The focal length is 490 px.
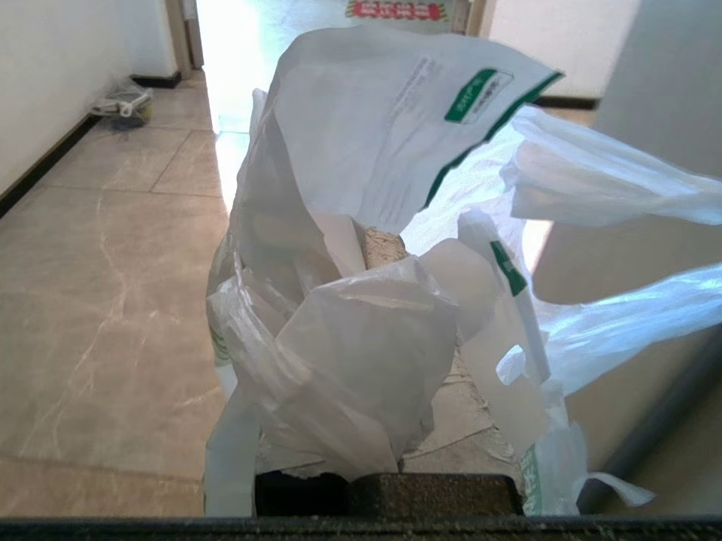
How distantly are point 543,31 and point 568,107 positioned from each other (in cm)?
32.6

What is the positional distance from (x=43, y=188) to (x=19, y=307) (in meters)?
0.516

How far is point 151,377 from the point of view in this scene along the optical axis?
0.920 m

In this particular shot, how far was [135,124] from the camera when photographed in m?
1.713

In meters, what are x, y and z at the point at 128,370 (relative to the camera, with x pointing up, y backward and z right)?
(-0.199, -0.928, -0.465)

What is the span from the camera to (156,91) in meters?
1.944

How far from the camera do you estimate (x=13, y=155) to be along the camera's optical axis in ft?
4.264

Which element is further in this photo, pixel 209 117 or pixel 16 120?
pixel 209 117

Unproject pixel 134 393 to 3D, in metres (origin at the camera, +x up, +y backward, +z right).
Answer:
(-0.236, -0.891, -0.436)

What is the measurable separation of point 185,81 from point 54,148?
728mm

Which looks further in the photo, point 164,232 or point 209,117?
point 209,117

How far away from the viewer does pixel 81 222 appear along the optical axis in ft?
4.163

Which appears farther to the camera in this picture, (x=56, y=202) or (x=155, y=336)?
(x=56, y=202)

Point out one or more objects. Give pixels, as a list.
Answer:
- trash bag [374, 225]

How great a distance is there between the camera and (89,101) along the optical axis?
166.7 cm

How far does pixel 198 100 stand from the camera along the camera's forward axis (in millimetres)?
1903

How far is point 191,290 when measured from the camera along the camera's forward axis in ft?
3.632

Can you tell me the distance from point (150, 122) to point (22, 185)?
53.8 cm
